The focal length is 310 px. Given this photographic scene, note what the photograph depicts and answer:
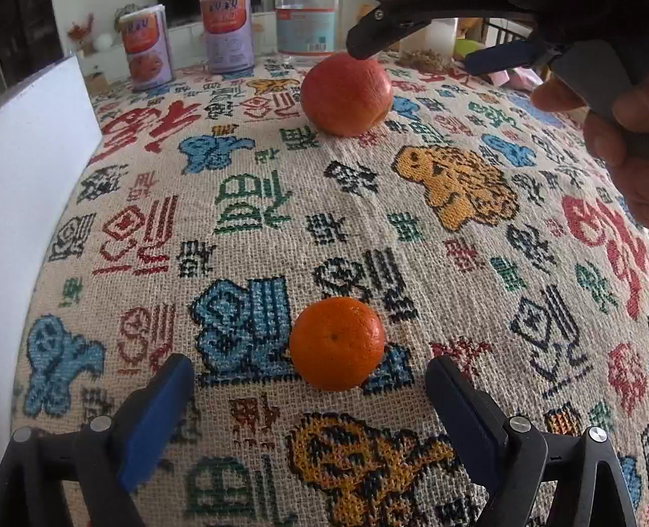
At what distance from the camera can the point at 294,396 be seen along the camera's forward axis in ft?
0.354

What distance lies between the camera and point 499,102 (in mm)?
333

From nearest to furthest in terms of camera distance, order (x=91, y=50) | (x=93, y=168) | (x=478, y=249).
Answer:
(x=478, y=249) < (x=93, y=168) < (x=91, y=50)

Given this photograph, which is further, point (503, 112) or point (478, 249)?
point (503, 112)

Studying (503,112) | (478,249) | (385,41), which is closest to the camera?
(385,41)

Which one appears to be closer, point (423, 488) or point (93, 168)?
point (423, 488)

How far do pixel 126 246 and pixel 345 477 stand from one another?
0.521 feet

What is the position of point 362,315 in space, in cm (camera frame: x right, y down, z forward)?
(1.3, 1.7, 10.3)

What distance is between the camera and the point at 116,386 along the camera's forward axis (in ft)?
0.336

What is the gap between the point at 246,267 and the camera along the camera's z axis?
0.145 metres

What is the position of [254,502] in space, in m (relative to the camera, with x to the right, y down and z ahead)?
(-0.023, 0.082, 0.081)

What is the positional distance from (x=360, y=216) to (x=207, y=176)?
10.5 cm

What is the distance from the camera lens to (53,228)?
6.15 inches

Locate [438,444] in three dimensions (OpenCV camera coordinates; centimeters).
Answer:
(4.3, 6.6, 9.6)

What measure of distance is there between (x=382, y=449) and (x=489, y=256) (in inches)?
4.52

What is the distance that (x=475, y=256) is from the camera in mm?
155

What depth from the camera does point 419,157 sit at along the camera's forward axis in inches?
8.40

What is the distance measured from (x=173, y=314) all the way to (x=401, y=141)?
0.659 ft

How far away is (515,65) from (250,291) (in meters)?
0.218

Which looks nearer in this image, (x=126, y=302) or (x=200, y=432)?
(x=200, y=432)

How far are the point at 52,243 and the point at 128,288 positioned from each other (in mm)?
91

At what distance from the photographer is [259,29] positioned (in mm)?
1917

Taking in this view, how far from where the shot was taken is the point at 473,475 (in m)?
0.065
